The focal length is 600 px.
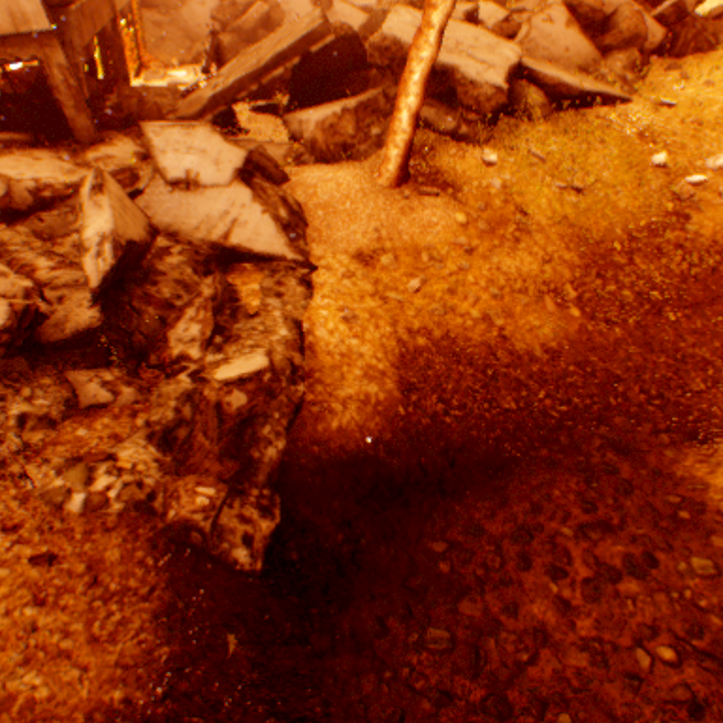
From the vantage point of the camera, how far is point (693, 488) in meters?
7.96

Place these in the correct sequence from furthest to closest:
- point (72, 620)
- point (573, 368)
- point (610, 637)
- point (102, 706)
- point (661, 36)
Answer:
point (661, 36)
point (573, 368)
point (610, 637)
point (72, 620)
point (102, 706)

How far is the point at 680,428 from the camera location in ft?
29.3

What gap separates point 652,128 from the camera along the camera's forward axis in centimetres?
1127

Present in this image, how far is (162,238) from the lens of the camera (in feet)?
29.2

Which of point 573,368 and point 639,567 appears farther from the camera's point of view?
point 573,368

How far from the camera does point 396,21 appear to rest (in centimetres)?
1174

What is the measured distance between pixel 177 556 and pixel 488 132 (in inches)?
346

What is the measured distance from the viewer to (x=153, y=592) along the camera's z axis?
595 cm

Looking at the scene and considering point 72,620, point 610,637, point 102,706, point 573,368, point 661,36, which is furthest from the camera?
point 661,36

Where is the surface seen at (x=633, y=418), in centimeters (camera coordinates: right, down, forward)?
(428, 90, 895)

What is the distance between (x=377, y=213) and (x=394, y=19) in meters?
4.55

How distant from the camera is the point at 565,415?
8.77 metres

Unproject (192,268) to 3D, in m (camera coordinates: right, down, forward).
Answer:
(-2.25, -1.29, 8.67)

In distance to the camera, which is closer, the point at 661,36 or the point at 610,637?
the point at 610,637

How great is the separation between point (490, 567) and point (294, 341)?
12.5ft

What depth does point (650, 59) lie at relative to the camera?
1569 cm

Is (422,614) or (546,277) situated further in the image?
(546,277)

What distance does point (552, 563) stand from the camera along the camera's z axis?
705cm

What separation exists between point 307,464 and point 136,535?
6.93 ft

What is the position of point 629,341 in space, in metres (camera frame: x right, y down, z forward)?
(4.49, -0.33, 9.51)

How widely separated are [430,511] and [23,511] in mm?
4374

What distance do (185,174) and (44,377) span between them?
12.7ft
